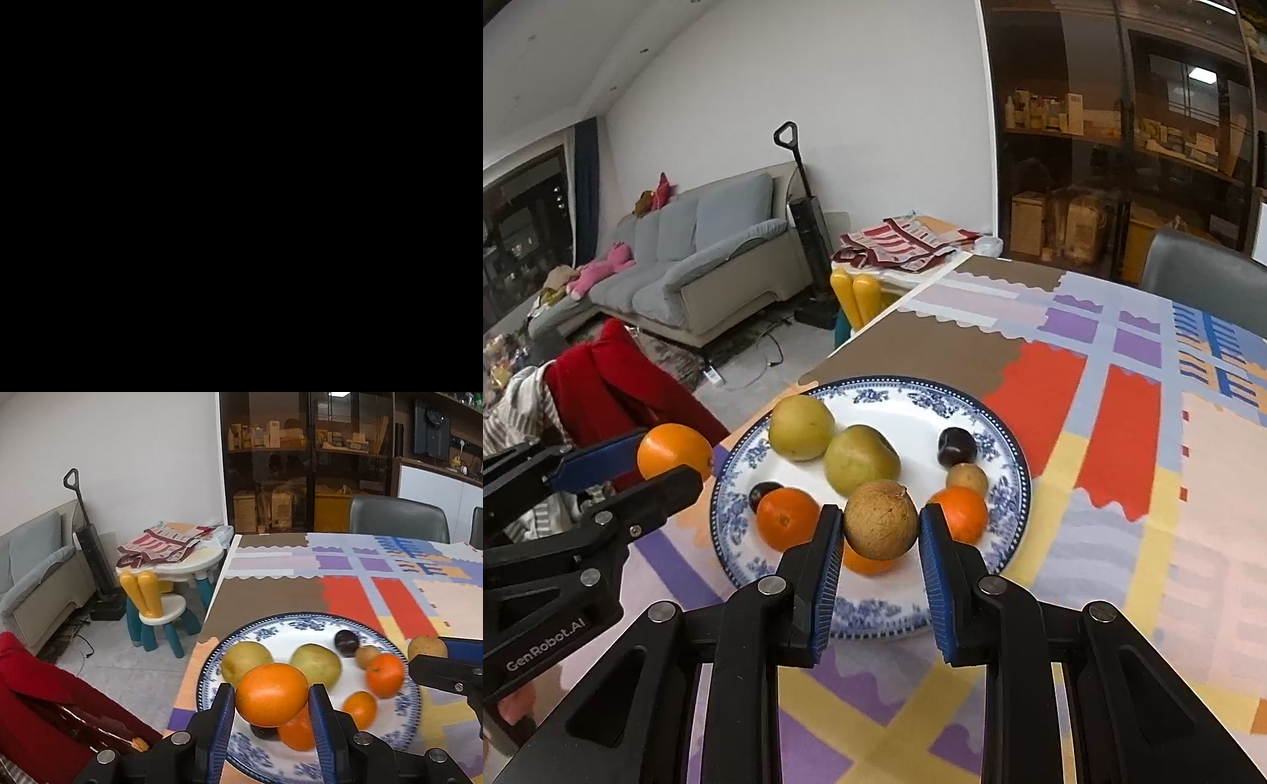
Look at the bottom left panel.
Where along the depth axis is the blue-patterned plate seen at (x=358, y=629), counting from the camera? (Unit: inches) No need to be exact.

about 11 in

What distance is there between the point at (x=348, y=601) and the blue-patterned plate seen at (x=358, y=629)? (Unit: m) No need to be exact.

about 0.09 m

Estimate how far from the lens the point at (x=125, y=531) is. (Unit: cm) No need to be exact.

about 171 cm

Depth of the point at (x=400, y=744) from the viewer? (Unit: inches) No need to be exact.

about 6 in

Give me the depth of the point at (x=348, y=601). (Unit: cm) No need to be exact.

about 36 cm

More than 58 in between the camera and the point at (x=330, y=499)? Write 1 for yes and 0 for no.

0

